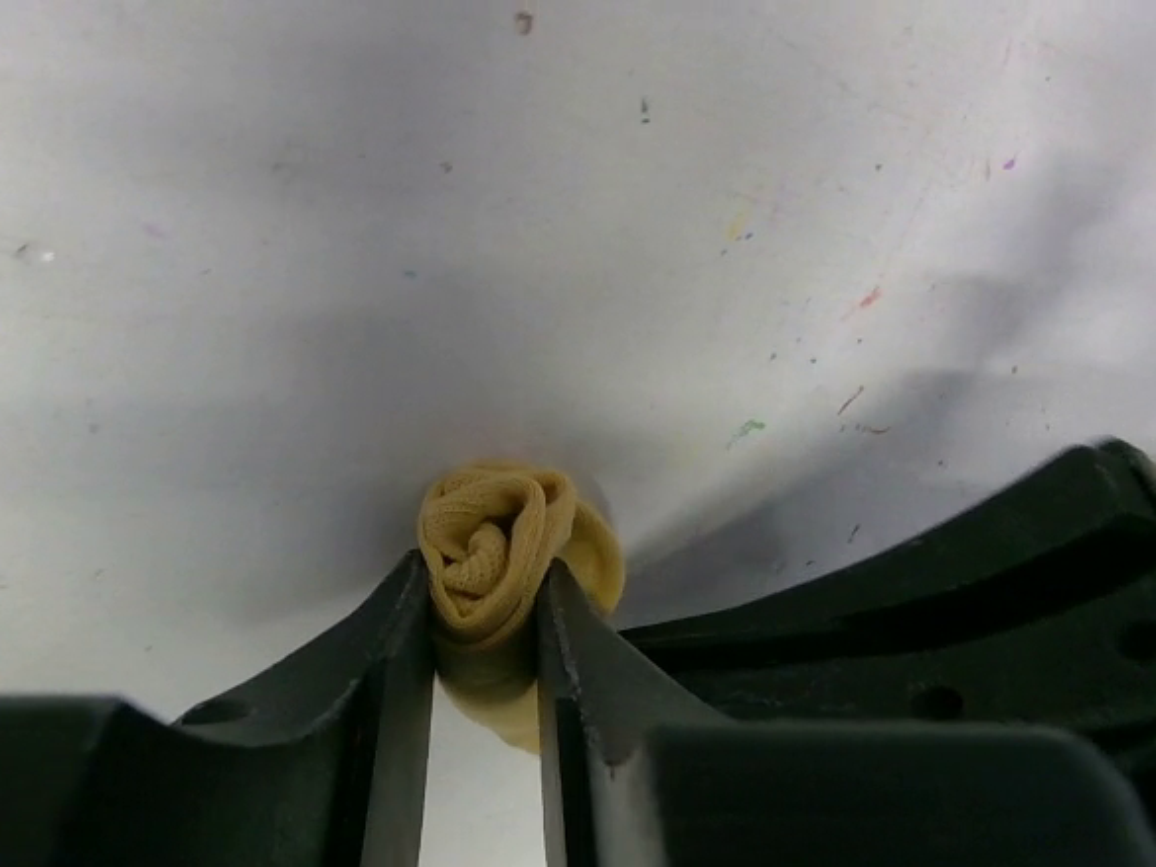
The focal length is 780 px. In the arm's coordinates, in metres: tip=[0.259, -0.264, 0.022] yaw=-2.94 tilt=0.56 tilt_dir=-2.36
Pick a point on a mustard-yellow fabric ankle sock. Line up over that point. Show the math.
Mustard-yellow fabric ankle sock: at (498, 518)
Spot straight below the gripper: (490, 570)
Error right in the picture ~ 0.002 m
Error up in the picture ~ 0.012 m
Picture right, in the arm's axes = (cos(yaw), sin(yaw)) = (cos(-2.94), sin(-2.94)) = (-0.980, -0.200)
Picture up, in the arm's axes = (-sin(yaw), cos(yaw)) = (0.200, -0.980)
Move = error right * picture right + error up * picture up = 0.002 * (-0.980, -0.200) + 0.012 * (0.200, -0.980) = (0.000, -0.012) m
Goal = tip + move = (0.259, -0.264) + (0.000, -0.012) = (0.259, -0.276) m
Length of the move = sqrt(0.000**2 + (-0.012)**2) = 0.012 m
Lined up already (within 0.02 m)? 0.012 < 0.02, so yes
